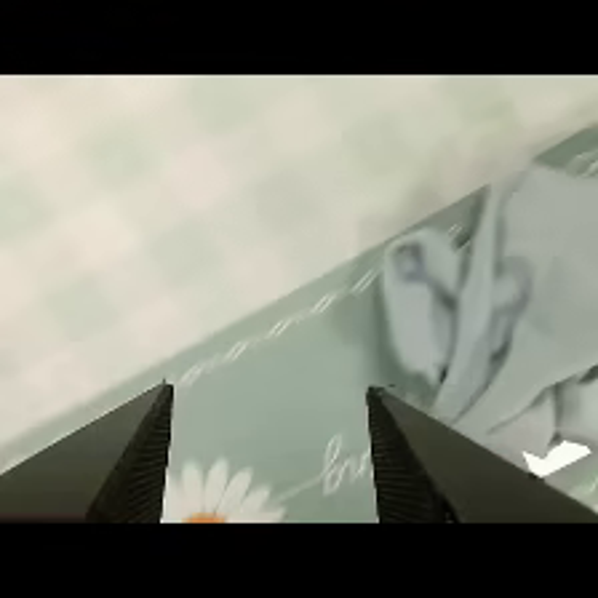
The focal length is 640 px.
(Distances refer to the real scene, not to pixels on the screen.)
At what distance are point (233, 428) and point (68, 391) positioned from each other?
0.114 meters

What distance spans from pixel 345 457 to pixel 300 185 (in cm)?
19.4

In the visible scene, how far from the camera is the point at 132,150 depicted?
41.3cm

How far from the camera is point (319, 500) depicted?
460mm

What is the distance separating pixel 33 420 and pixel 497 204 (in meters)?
0.349

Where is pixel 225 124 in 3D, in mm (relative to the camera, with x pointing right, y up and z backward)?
(-34, 121, -418)

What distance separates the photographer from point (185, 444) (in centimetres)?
44.2

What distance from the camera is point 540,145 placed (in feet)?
1.457

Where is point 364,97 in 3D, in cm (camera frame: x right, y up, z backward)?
(5.7, 14.1, -42.6)

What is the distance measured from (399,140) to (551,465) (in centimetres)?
26.6

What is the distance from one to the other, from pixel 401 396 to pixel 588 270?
0.532ft

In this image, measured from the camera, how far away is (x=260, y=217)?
427mm

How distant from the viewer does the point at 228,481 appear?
1.475 ft

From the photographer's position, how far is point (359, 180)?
0.432 meters

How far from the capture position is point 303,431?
1.479 feet

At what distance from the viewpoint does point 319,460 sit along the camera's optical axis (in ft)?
1.495

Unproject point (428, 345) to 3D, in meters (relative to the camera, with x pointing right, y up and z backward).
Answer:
(0.106, -0.026, -0.453)

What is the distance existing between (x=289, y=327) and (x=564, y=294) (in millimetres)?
200
